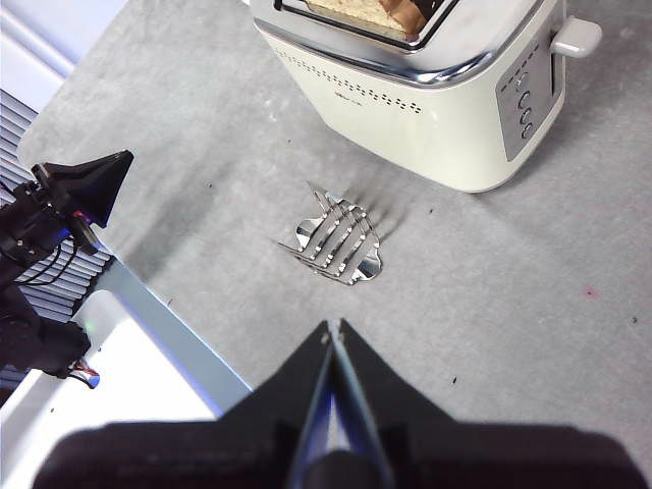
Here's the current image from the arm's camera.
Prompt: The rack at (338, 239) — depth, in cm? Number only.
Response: 49.6

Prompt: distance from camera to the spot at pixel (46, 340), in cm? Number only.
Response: 52.2

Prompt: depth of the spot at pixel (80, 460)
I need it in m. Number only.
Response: 0.053

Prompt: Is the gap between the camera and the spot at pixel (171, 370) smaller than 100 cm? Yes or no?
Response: yes

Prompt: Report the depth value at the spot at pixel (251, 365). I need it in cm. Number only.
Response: 48.3

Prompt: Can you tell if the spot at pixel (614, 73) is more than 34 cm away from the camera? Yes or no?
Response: yes

